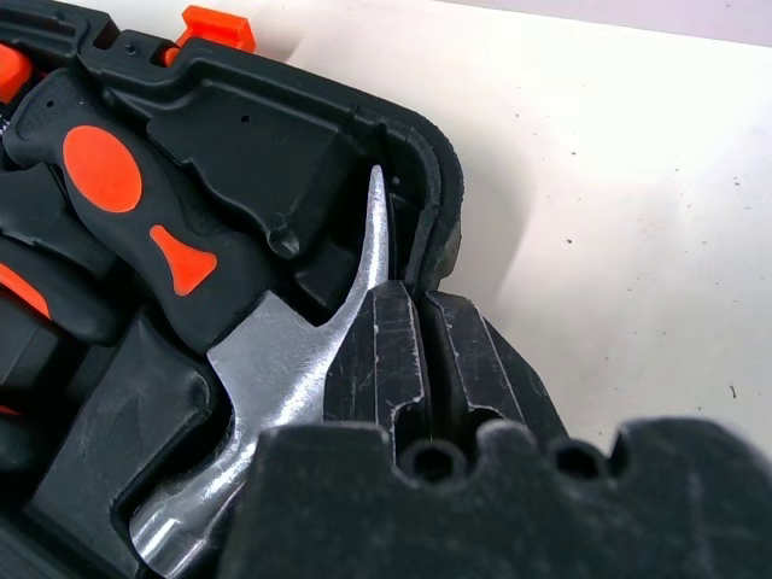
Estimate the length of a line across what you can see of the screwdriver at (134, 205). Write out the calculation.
Physical span: about 2.9 cm
Opposite edges: (100, 240), (174, 167)
Apparent span = sqrt((174 - 100)^2 + (240 - 167)^2) = 104 px
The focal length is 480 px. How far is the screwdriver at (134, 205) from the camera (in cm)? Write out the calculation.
Depth = focal length * physical span / apparent span = 480 * 2.9 / 104 = 13.4 cm
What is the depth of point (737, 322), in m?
0.11
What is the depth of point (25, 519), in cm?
11.9
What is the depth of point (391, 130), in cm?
13.0
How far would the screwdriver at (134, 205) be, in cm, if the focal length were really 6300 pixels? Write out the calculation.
Depth = focal length * physical span / apparent span = 6300 * 2.9 / 104 = 175.7 cm
